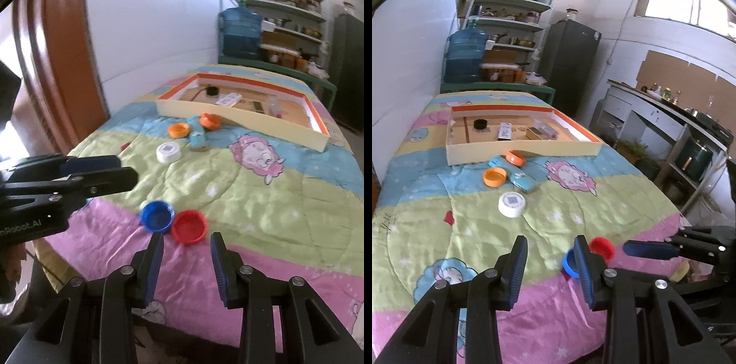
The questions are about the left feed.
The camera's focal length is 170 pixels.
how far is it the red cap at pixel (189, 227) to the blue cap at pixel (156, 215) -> 33 millimeters
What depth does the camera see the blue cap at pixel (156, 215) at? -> 159 millimeters
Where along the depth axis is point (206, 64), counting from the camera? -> 758 millimeters
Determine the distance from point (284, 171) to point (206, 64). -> 834 millimeters
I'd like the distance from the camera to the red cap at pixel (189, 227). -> 149 millimeters
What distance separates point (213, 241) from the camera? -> 106 millimeters
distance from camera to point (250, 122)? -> 244 millimeters
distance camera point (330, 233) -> 127 millimeters
